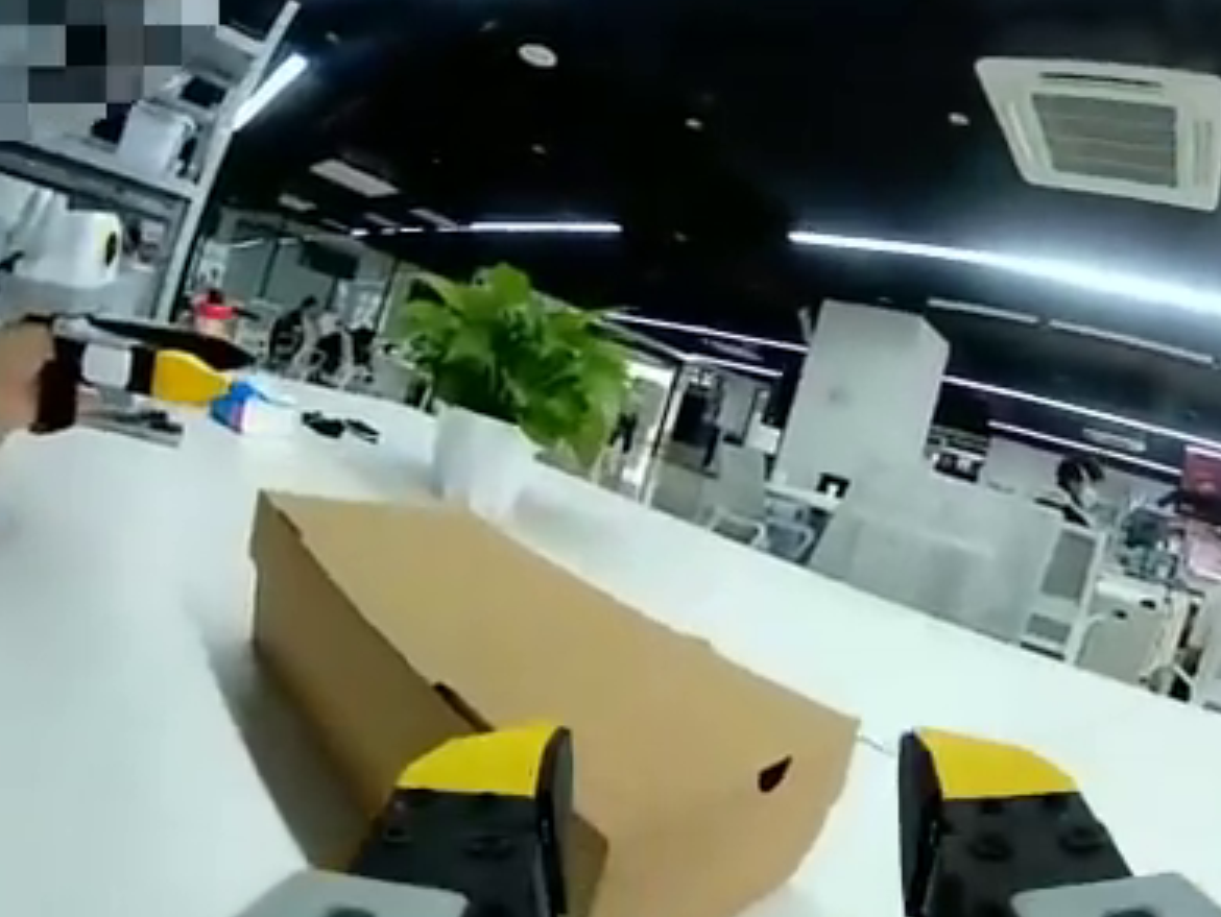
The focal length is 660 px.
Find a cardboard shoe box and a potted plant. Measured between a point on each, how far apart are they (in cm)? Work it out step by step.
Cardboard shoe box: pixel (411, 627), depth ≈ 21.7 cm
Potted plant: pixel (521, 370), depth ≈ 83.9 cm
Offset across the image ≈ 21.1 cm
Depth offset = 83.9 − 21.7 = 62.2 cm
Straight-line distance = √(offset across the image² + depth offset²) = √(21.1² + 62.2²) = 65.7 cm
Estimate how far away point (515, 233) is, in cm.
541.3
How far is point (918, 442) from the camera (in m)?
5.482
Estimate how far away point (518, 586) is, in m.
0.308
